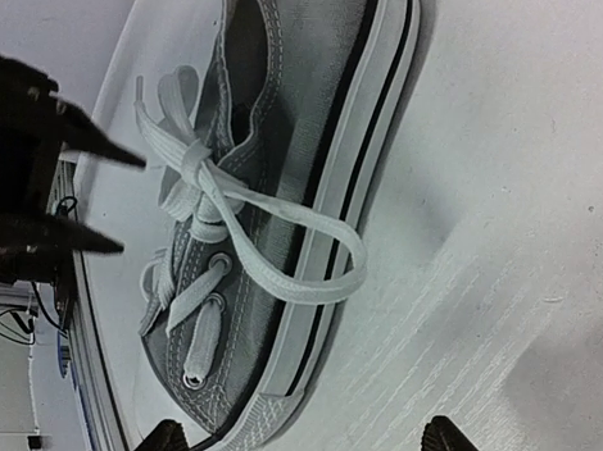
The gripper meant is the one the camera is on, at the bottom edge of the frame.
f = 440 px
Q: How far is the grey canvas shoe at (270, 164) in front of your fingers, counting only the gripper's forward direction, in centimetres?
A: 8
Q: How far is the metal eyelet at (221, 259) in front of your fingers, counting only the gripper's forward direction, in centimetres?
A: 8
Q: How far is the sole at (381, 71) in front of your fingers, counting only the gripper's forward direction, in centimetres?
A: 9
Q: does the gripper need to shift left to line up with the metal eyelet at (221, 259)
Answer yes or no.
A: Yes
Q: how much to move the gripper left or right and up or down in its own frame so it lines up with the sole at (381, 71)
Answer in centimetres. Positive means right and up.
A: 2, 7
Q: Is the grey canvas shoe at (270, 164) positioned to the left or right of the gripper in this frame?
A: left
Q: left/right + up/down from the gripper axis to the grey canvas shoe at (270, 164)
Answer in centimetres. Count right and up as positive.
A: -1, 4
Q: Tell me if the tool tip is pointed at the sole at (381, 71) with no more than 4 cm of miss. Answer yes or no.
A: No
